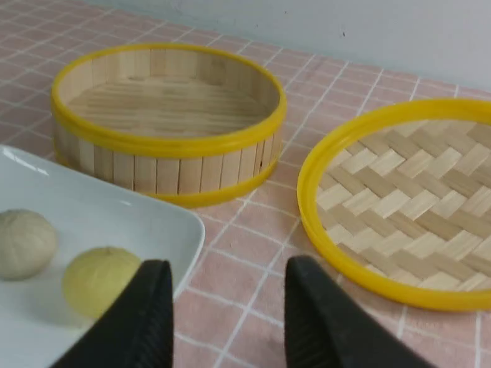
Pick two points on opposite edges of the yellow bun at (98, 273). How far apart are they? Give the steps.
Physical size ≈ 4.6 cm
Edge pixels: (72, 308), (118, 248)
Size in the image = √((118 - 72)² + (308 - 248)²) = 76 px
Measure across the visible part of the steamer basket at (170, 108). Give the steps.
Physical size ≈ 20.9 cm
Edge pixels: (52, 105), (281, 140)
Size in the image = √((281 - 52)² + (140 - 105)²) = 232 px
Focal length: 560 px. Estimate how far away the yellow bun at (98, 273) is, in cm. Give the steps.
Depth = focal length · physical size / size in the image = 560 · 4.6 / 76 = 33.9 cm
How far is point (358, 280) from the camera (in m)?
0.41
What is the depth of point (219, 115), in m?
0.58
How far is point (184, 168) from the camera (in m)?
0.47
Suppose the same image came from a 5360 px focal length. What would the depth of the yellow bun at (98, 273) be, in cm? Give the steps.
Depth = focal length · physical size / size in the image = 5360 · 4.6 / 76 = 324.4 cm
